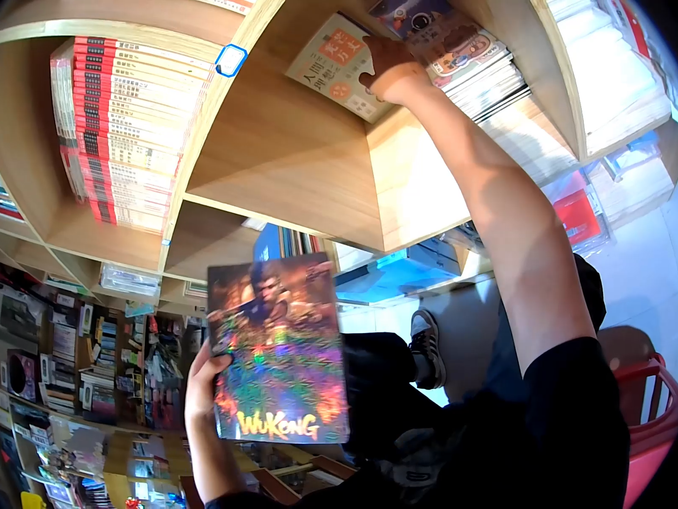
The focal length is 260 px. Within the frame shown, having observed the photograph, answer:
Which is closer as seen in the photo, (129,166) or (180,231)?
(129,166)

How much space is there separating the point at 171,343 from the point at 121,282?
1133 millimetres

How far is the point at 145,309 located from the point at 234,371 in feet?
3.714

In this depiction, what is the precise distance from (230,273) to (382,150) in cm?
41.8

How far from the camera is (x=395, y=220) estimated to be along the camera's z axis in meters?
0.490

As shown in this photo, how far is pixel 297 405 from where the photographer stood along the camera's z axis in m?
0.289

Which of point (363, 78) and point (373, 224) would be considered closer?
point (363, 78)

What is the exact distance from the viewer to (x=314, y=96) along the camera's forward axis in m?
0.540

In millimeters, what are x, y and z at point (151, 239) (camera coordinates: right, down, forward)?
(-490, -41, 556)

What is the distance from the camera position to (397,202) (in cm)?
49.1

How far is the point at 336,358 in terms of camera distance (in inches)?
11.90

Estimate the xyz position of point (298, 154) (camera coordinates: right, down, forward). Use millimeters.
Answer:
(-71, -180, 444)

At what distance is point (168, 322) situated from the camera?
56.48 inches

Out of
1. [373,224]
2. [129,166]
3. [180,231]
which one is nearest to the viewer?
[129,166]

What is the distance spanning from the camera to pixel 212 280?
1.114 ft

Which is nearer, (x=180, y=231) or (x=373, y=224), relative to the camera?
(x=373, y=224)

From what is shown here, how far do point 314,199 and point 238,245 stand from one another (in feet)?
1.341

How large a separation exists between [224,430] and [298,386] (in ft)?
0.452

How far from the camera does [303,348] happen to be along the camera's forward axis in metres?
0.310

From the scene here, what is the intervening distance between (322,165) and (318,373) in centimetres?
36.2

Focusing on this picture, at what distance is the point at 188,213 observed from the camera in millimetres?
606

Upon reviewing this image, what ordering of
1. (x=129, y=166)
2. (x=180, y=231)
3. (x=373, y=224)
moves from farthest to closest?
1. (x=180, y=231)
2. (x=373, y=224)
3. (x=129, y=166)

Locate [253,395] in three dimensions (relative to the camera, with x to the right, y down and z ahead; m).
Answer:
(-0.110, 0.186, 0.296)
